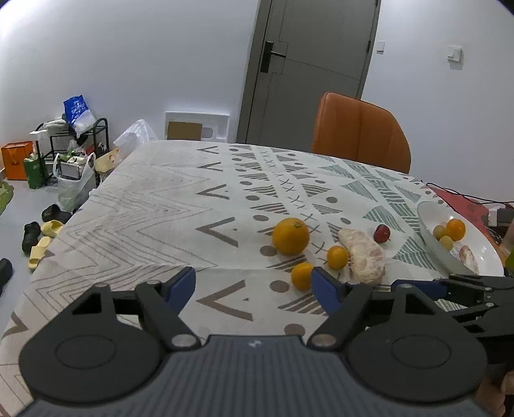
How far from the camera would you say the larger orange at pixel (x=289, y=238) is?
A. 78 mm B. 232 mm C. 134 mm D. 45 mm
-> B
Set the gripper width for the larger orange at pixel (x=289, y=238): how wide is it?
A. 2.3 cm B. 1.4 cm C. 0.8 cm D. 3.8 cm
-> D
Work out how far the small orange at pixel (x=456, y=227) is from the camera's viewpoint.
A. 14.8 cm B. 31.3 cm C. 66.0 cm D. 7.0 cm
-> B
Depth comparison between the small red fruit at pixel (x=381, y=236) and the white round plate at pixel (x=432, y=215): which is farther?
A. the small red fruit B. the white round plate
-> B
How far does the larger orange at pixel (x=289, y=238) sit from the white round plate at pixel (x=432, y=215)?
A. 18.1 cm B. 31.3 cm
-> B
